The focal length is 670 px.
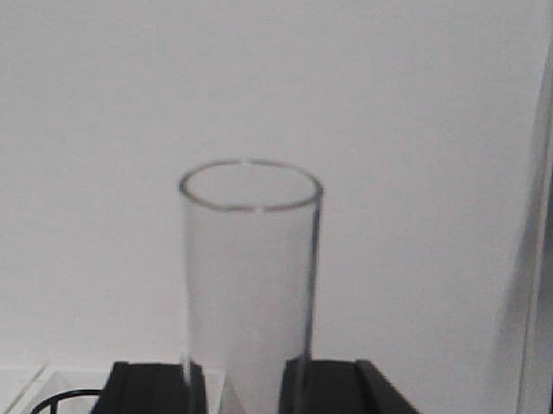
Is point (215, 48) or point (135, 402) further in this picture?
point (215, 48)

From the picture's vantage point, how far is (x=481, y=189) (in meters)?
0.626

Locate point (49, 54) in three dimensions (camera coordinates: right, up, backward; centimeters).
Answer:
(-20.6, 13.9, -61.1)

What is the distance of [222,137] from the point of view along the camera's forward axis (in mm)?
622

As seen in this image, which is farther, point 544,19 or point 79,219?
point 79,219

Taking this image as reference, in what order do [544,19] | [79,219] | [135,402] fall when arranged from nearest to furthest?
[135,402]
[544,19]
[79,219]

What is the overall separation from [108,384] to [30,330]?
2.003ft

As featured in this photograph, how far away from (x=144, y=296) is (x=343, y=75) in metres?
0.282

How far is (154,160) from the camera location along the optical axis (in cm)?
62.8

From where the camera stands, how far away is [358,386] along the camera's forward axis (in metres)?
0.105

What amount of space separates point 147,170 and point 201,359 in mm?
537

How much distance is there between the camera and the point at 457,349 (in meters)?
0.654

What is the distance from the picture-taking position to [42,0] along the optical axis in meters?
0.602

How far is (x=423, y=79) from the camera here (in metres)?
0.610

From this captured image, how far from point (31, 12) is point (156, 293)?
284 millimetres

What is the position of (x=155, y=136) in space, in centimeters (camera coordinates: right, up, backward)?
(-11.2, 6.6, -62.3)

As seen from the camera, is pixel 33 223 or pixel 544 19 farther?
pixel 33 223

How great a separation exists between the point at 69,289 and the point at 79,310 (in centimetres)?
2.3

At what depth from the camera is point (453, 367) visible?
657 millimetres

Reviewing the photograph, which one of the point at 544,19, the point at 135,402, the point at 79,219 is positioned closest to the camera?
the point at 135,402

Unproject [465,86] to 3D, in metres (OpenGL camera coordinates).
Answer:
(0.165, 0.106, -0.610)

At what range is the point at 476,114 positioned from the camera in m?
0.614

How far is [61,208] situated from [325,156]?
256 millimetres
